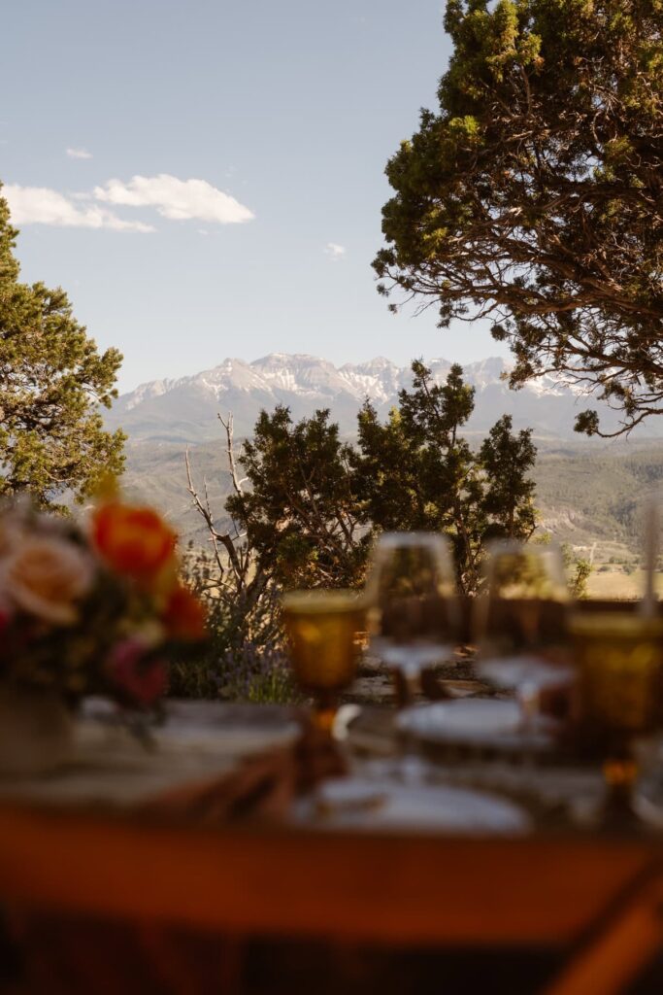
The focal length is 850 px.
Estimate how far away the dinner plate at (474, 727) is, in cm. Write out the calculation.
Opposite edges: (396, 716), (553, 729)
Actual size ≈ 23.8 cm
Size in the image = √((553 - 396)² + (729 - 716)²) = 158 px
Distance = focal length · actual size / size in the image = 850 · 23.8 / 158 = 128.0 cm
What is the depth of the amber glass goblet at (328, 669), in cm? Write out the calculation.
Opposite edges: (325, 591), (325, 729)
Actual size ≈ 20.5 cm
Size in the image = 729 - 591 = 138 px
Distance = focal length · actual size / size in the image = 850 · 20.5 / 138 = 126.3 cm
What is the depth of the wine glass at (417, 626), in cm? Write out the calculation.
Opposite edges: (398, 532), (408, 700)
Actual size ≈ 26.8 cm
Size in the image = √((408 - 398)² + (700 - 532)²) = 168 px
Distance = focal length · actual size / size in the image = 850 · 26.8 / 168 = 135.6 cm
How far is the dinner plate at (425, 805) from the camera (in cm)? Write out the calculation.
Opposite edges: (294, 805), (526, 814)
Actual size ≈ 26.3 cm
Size in the image = √((526 - 294)² + (814 - 805)²) = 232 px
Distance = focal length · actual size / size in the image = 850 · 26.3 / 232 = 96.4 cm
